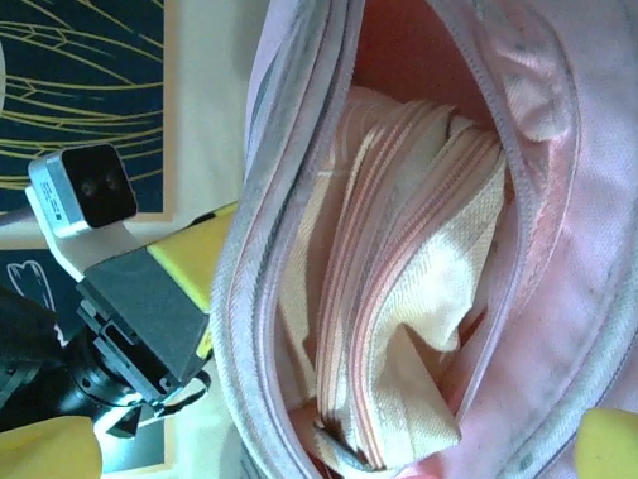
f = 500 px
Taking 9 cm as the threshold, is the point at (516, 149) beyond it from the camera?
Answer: Yes.
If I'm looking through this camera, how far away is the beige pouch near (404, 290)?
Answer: It's roughly 12.8 cm from the lens.
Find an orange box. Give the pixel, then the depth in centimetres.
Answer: I can't spot any orange box.
